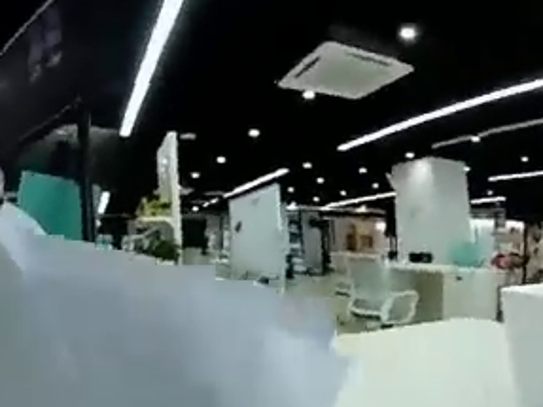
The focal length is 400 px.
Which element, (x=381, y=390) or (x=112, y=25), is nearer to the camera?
(x=381, y=390)

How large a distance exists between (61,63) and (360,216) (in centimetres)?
507.1

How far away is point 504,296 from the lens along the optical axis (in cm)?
31.2

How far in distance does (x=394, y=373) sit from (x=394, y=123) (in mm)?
4801

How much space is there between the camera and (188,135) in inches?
198.45

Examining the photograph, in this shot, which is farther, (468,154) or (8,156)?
(468,154)

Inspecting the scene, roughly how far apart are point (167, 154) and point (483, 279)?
315.1 centimetres

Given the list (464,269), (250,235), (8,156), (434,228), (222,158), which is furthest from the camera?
(434,228)

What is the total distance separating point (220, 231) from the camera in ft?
15.785

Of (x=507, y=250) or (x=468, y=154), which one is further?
(x=468, y=154)

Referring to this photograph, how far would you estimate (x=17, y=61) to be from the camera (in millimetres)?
891

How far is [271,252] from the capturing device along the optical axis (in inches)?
105.16

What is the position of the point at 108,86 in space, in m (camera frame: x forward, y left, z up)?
(0.727, 0.305, 0.248)

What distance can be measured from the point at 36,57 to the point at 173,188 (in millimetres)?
2799

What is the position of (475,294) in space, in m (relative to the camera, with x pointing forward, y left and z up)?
(3.145, -1.842, -0.669)

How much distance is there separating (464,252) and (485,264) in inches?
11.02

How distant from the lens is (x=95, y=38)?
73.0cm

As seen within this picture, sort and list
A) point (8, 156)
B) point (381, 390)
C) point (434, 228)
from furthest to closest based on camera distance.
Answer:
point (434, 228) > point (8, 156) > point (381, 390)

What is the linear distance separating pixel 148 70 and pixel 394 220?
3.855 meters

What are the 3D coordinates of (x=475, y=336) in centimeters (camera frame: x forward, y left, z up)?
(73.9, -44.9, -24.5)

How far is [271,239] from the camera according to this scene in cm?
267.9

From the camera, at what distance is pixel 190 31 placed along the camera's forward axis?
10.318ft

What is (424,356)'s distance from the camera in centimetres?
60.9
